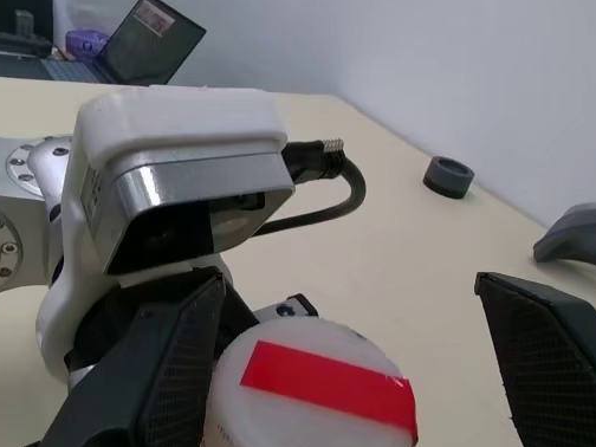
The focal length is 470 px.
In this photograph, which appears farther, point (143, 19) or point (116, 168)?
point (143, 19)

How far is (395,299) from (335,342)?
0.313 metres

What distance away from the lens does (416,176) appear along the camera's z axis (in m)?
0.680

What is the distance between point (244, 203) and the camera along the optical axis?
11.8 cm

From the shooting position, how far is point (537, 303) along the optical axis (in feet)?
0.261

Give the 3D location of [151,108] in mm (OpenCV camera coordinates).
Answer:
(-33, -26, 106)

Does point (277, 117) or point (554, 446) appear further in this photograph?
point (277, 117)

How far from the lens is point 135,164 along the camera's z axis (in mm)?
101

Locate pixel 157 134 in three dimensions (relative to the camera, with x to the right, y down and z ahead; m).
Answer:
(-0.031, -0.020, 0.104)

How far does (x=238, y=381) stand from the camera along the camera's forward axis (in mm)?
95

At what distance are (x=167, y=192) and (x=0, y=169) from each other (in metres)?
0.121

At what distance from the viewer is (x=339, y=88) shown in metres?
0.919

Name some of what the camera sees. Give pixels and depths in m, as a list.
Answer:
- cap [310, 414]: 0.092 m

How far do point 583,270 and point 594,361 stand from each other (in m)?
0.587

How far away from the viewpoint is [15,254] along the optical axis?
0.189 m

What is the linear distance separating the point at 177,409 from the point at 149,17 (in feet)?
3.798

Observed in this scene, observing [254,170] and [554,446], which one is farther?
[254,170]

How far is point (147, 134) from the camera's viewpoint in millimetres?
102
